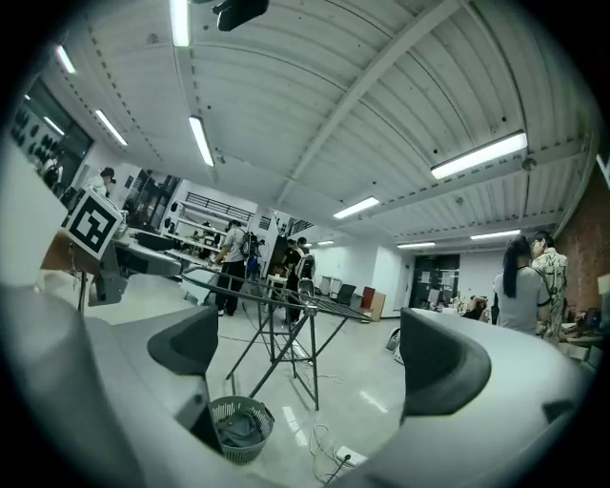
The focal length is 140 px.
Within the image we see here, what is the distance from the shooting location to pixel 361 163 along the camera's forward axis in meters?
2.058

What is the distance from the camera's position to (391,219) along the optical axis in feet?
11.474

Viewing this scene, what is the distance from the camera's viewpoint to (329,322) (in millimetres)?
3185

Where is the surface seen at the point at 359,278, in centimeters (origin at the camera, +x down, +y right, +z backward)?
(129.0, 185.8, -457.6)

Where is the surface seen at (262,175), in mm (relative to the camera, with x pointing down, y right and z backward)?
(-1498, -969, -3111)

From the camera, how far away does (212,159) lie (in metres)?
2.164

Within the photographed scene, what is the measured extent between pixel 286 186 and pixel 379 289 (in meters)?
4.127

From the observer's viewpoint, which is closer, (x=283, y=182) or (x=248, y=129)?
(x=248, y=129)

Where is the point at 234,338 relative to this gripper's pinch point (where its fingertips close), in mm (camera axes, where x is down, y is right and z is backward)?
(1224, -892, -1441)

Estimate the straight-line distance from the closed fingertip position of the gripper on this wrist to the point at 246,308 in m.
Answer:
3.247

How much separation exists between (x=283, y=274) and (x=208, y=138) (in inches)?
134.92

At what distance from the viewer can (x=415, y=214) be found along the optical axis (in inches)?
115.20

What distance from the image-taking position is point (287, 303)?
2.373 feet

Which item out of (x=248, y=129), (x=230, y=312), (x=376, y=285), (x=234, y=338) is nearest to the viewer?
(x=234, y=338)

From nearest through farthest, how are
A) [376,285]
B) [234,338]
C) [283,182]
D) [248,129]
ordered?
[234,338]
[248,129]
[283,182]
[376,285]

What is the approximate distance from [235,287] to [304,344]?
141.9 centimetres

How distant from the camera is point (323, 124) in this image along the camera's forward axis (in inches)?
60.19

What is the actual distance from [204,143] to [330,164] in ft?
6.835

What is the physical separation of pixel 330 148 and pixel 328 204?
182.7cm

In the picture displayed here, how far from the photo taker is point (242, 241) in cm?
228.7

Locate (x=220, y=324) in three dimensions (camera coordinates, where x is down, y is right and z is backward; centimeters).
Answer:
(124.3, -123.5, -177.4)

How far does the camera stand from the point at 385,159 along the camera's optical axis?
1825 mm

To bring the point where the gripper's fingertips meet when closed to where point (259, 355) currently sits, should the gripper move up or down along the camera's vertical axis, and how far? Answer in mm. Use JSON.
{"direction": "down", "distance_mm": 1278}

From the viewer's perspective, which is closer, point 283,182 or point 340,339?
point 340,339

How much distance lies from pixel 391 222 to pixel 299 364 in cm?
387.5

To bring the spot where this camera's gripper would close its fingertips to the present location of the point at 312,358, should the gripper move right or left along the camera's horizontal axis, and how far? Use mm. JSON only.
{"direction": "right", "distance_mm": 57}
